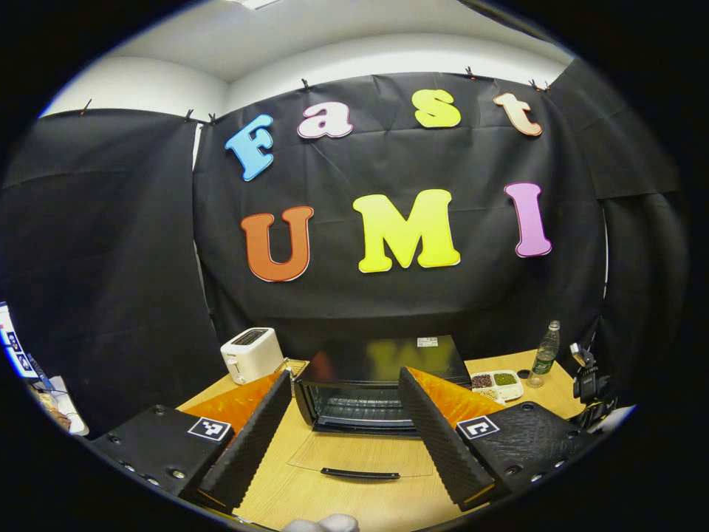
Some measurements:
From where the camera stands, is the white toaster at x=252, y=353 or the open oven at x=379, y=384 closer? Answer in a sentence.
The open oven is closer to the camera.
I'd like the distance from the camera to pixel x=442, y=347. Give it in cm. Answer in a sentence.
That's 45.2cm.
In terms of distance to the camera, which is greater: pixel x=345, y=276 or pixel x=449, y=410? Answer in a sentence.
Pixel x=345, y=276 is the farther one.
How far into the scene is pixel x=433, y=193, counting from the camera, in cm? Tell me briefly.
Roughly 71.2cm.
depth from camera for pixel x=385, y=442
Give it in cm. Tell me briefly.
35.4cm from the camera.
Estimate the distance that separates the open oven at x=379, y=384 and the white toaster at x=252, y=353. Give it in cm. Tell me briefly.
~40.6cm
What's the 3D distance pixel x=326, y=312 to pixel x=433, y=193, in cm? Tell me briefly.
Roughly 57.4cm in a straight line.
